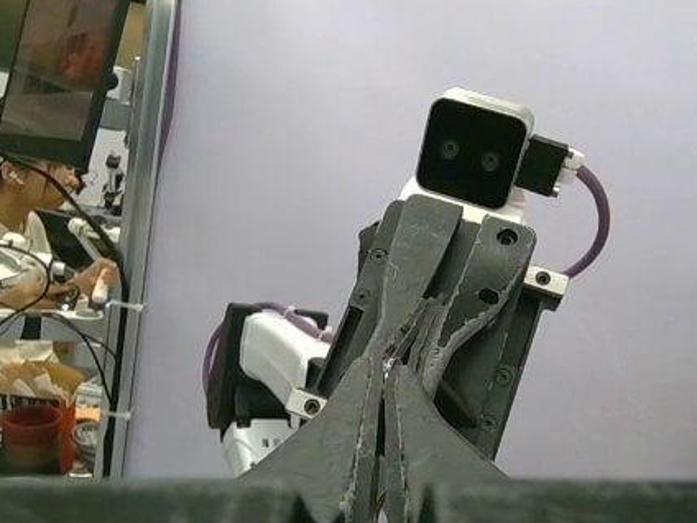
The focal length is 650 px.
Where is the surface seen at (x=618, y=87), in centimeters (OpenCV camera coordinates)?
(29.9, -19.2, 70.1)

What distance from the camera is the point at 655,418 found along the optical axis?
0.75 meters

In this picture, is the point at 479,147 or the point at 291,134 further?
the point at 291,134

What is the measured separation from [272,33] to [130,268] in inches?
11.98

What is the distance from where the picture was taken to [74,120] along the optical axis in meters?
0.62

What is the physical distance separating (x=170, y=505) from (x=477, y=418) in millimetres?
197

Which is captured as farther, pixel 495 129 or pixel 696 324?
pixel 696 324

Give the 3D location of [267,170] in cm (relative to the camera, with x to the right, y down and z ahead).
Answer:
(-9.0, -10.1, 73.6)

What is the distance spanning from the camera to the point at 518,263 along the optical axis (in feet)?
0.76

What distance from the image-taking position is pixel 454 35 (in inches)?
27.95

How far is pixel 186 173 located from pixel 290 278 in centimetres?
16.5

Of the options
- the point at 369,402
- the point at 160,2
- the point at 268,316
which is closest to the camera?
the point at 369,402

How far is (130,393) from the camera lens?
2.513ft

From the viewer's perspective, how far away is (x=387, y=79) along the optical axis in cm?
71.9

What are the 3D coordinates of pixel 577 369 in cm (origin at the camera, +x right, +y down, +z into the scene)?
(27.5, 12.9, 74.8)

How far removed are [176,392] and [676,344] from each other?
59.8cm

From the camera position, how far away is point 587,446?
75.9 cm

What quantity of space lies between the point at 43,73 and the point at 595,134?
1.979 feet

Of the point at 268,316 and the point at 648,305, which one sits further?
the point at 648,305

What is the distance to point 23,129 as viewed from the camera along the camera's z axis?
0.73 m

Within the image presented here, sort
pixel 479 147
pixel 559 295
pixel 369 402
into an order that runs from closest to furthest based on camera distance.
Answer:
pixel 369 402
pixel 559 295
pixel 479 147

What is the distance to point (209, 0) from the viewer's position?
0.73m

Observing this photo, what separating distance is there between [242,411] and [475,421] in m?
0.38
